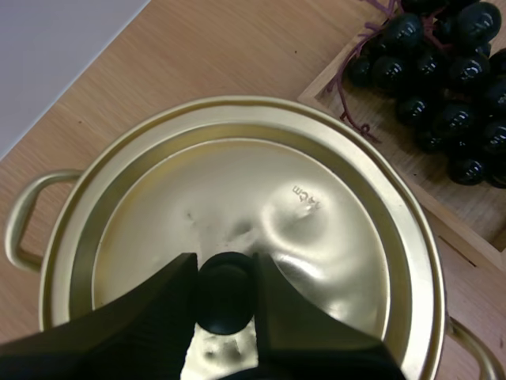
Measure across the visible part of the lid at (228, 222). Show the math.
Actual span ≈ 16.4 cm
Opposite edges: (67, 200), (435, 251)
Span in the image = √((435 - 67)² + (251 - 200)²) = 372 px
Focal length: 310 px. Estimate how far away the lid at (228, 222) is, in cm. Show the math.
Distance from the camera = focal length · actual span / span in the image = 310 · 16.4 / 372 = 13.7 cm
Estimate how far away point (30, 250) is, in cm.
22.7
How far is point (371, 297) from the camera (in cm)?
13.5
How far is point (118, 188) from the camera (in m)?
0.14
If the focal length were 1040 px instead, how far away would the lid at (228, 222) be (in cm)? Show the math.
Distance from the camera = focal length · actual span / span in the image = 1040 · 16.4 / 372 = 45.8 cm
